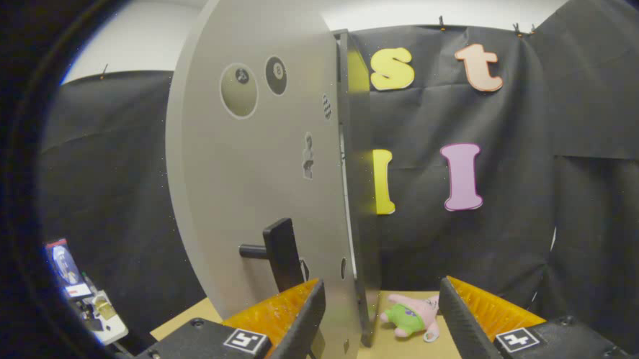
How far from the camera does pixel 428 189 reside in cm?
83.6

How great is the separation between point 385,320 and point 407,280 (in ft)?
1.252

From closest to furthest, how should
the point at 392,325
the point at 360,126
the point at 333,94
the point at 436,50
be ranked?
the point at 333,94 → the point at 360,126 → the point at 392,325 → the point at 436,50

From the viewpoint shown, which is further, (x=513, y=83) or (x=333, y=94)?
(x=513, y=83)

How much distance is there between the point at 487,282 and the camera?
74.4 cm

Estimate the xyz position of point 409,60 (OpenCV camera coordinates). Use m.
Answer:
(0.341, -0.595, 0.808)

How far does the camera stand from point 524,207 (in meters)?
0.644

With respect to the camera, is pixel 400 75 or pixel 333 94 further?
pixel 400 75

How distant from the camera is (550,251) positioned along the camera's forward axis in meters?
0.563

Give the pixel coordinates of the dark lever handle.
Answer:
(277, 255)

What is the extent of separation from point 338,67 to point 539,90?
86.5cm

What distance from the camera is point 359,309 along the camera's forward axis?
0.479 meters

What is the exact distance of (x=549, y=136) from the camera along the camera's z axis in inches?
21.94

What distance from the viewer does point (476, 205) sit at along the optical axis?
75.1 centimetres

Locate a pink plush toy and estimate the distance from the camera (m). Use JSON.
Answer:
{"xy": [413, 317], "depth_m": 0.528}

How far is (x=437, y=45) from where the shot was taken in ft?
2.474

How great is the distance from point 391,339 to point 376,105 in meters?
1.005

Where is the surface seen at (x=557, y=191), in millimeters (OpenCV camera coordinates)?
(911, 37, 538)

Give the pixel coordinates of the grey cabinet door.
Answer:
(255,167)

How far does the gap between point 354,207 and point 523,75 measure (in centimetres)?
95.7
